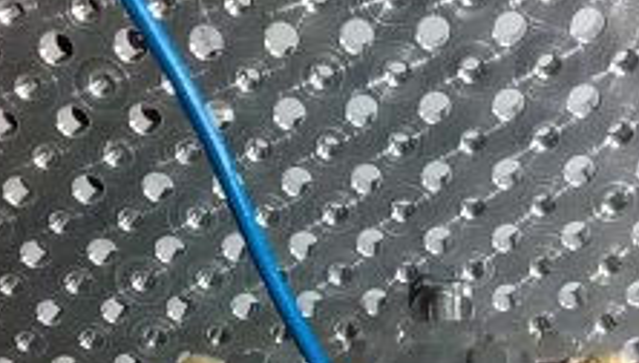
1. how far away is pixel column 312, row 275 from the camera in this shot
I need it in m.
0.247
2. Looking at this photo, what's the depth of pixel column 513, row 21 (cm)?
21.6
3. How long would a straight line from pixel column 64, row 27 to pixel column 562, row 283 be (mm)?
149
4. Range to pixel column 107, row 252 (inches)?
9.9
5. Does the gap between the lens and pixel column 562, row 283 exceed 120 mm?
yes
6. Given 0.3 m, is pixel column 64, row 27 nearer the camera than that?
yes
